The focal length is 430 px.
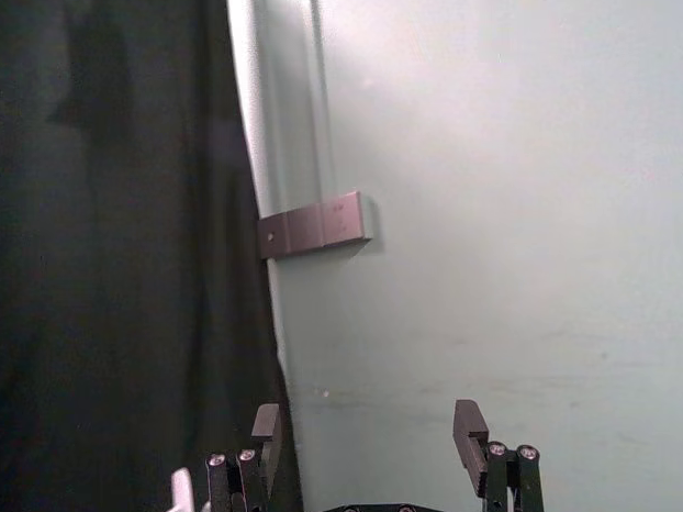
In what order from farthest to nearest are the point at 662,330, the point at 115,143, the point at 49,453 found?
the point at 115,143, the point at 49,453, the point at 662,330

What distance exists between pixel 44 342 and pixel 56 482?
22.9 centimetres

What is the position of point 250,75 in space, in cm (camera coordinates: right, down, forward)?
(-20.4, -40.8, 97.2)

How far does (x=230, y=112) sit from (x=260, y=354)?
530mm

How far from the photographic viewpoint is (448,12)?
0.72 metres

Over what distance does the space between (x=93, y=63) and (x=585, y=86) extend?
2.748 ft

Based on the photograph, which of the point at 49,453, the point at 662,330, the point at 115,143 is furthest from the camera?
the point at 115,143

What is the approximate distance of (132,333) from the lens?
784 millimetres

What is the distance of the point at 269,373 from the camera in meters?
0.90

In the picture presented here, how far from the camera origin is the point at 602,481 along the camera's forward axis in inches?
23.73

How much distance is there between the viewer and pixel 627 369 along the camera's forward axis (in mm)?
588

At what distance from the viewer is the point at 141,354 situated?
79.0 centimetres

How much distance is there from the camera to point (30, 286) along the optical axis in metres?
0.69

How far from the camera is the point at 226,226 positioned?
909mm

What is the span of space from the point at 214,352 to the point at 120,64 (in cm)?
59.2

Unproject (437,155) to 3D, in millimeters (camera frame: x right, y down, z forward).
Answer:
(164, -172, 739)

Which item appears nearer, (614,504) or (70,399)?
(614,504)

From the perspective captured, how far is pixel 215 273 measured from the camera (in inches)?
34.99

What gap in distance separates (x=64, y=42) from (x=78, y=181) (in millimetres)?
256

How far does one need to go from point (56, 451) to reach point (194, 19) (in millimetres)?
886

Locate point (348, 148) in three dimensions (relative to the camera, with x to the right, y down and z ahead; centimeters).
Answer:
(1.4, -20.8, 84.1)

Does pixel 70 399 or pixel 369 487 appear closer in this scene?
pixel 70 399
